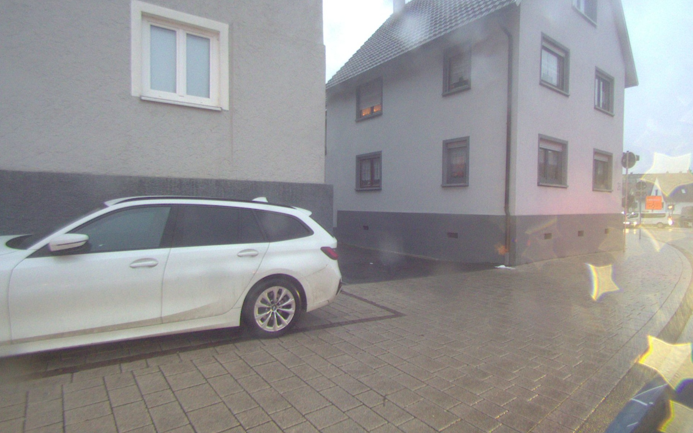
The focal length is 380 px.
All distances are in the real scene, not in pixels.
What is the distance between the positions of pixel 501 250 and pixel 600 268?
2.41m

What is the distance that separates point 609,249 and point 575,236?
10.0 feet

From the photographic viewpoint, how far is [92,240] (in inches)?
126

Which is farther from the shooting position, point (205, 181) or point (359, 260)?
point (359, 260)

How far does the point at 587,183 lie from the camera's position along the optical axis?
12700 millimetres

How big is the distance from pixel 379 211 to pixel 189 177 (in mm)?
9529

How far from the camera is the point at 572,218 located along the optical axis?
11.9 metres

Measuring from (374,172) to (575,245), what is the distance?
7315mm

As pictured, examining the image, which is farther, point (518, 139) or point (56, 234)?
point (518, 139)

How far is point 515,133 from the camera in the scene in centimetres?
1005

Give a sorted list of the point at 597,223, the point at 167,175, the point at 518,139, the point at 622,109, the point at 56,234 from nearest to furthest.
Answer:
the point at 56,234 → the point at 167,175 → the point at 518,139 → the point at 597,223 → the point at 622,109

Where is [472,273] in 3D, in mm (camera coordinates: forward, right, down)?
(8449, 2804, 1225)

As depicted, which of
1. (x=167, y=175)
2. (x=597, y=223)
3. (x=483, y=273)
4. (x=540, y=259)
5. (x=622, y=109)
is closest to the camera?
(x=167, y=175)

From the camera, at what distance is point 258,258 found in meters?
3.94

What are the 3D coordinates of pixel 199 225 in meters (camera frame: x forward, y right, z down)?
(3.70, -1.45, 0.08)

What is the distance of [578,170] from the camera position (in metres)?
12.3

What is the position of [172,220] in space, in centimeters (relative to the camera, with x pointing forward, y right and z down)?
(359, -167, 4)

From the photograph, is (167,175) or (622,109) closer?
(167,175)

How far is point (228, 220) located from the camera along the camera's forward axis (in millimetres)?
3903

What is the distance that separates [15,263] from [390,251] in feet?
35.8

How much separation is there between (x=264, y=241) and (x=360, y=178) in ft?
39.0

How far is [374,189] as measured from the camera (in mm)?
14744

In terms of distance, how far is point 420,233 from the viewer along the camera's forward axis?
12.7 metres
